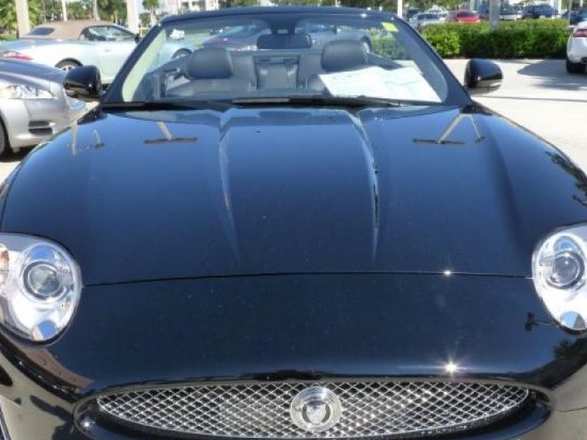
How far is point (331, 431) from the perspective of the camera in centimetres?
154

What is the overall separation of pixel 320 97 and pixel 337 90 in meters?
0.11

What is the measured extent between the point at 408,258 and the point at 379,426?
1.33 ft

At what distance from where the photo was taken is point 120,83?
124 inches

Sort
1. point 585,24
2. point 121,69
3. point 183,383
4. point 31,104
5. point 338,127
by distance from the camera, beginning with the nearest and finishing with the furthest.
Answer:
point 183,383 < point 338,127 < point 121,69 < point 31,104 < point 585,24

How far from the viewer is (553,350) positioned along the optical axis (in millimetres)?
1608

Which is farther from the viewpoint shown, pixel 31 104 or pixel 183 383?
pixel 31 104

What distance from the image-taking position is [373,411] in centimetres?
154

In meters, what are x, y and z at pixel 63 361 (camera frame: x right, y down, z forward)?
(-0.50, 0.31, 1.57)

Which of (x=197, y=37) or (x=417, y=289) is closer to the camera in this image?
(x=417, y=289)

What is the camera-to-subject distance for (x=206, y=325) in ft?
5.17

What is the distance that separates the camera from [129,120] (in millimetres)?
2676

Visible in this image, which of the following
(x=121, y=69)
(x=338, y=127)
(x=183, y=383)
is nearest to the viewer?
(x=183, y=383)

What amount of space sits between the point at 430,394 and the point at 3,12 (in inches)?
2716

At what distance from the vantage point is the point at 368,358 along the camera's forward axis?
1.52 meters

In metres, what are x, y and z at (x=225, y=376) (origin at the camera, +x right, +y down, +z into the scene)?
(-0.14, 0.32, 1.51)

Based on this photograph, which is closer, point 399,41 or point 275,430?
point 275,430

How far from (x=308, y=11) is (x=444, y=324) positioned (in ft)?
7.89

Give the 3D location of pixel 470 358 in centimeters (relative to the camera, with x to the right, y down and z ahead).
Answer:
(37, 29, 154)

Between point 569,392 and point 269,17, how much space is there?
2.49 meters

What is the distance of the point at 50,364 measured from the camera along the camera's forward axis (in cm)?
158

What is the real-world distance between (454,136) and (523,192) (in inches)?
18.3

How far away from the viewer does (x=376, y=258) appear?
5.71 ft
